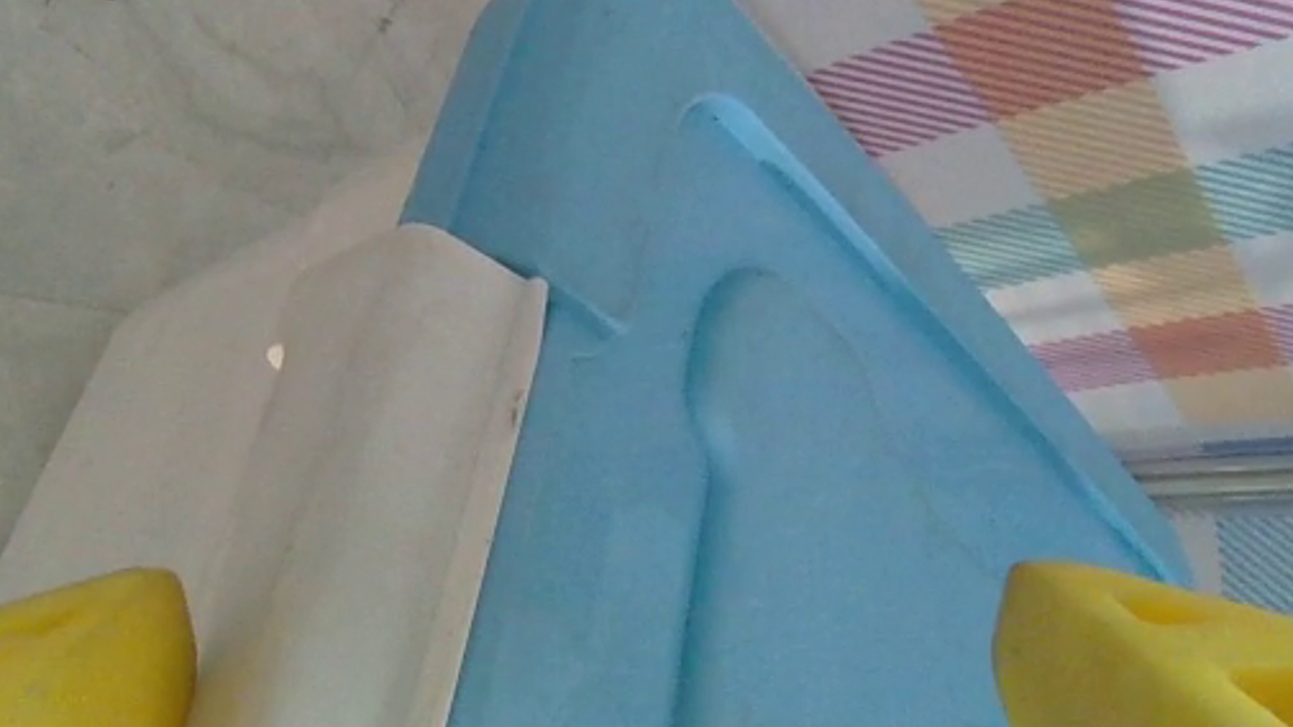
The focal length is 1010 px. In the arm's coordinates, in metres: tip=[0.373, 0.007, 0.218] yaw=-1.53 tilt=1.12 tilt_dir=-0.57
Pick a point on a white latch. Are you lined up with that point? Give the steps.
White latch: pixel (346, 495)
Where the gripper would land if lowered straight down: (480, 620)
Error right in the picture: about -0.016 m
Error up in the picture: about 0.012 m
Picture right, in the arm's axes = (cos(yaw), sin(yaw)) = (cos(-1.53), sin(-1.53)) = (0.041, -0.999)
Picture up, in the arm's axes = (-sin(yaw), cos(yaw)) = (0.999, 0.041)
Move = error right * picture right + error up * picture up = -0.016 * (0.041, -0.999) + 0.012 * (0.999, 0.041) = (0.011, 0.016) m
Goal = tip + move = (0.373, 0.007) + (0.011, 0.016) = (0.384, 0.023) m
Length of the move = sqrt(0.011^2 + 0.016^2) = 0.019 m
Lined up (within 0.02 m)? 0.019 < 0.02, so yes
